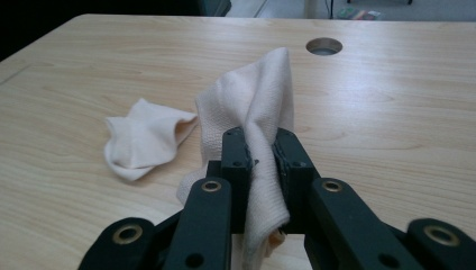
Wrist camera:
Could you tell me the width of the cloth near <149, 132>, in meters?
0.091
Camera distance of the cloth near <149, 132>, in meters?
0.248
